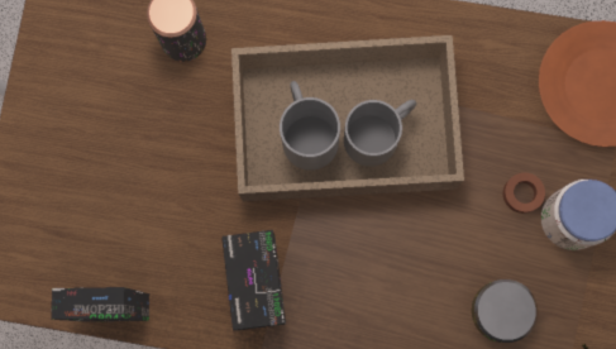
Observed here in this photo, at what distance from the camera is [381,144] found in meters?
1.33

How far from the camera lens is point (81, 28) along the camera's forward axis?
137.8 cm

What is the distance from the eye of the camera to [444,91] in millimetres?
1327

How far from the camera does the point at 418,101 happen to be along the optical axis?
4.426 feet

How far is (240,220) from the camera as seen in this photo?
1327 mm

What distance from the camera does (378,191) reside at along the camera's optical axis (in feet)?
4.30

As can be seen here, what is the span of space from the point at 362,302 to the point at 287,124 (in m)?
0.27

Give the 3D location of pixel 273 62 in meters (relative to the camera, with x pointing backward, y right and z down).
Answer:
(-1.336, -0.048, -0.158)

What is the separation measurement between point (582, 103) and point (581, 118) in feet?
0.08

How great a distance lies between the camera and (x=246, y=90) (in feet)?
4.45

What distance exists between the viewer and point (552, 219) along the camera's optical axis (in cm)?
125.7

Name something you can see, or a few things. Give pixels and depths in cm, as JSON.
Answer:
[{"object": "mug", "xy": [309, 130], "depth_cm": 134.0}]

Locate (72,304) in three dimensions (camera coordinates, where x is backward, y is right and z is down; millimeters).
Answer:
(-1136, -284, 157)
